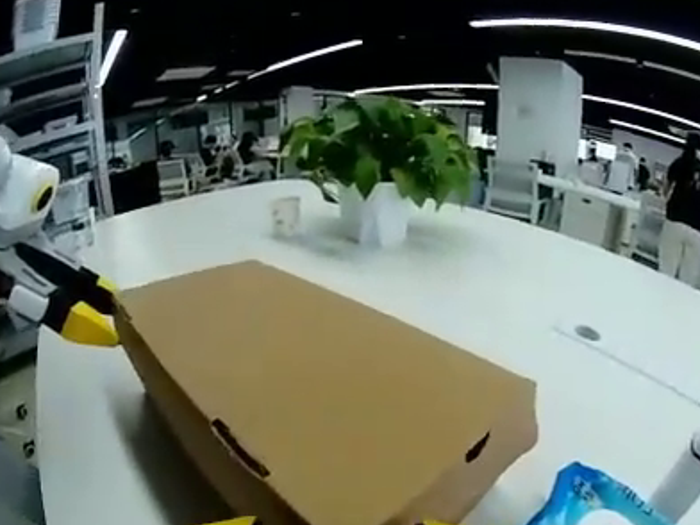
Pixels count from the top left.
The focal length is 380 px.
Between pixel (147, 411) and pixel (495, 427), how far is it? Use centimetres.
29.4
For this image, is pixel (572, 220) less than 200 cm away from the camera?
nope
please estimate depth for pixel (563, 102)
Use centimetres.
441.6
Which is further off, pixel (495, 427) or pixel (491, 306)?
pixel (491, 306)
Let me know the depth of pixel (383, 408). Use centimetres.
14.5
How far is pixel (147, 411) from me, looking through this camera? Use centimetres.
28.7
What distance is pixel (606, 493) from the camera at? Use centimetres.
16.1
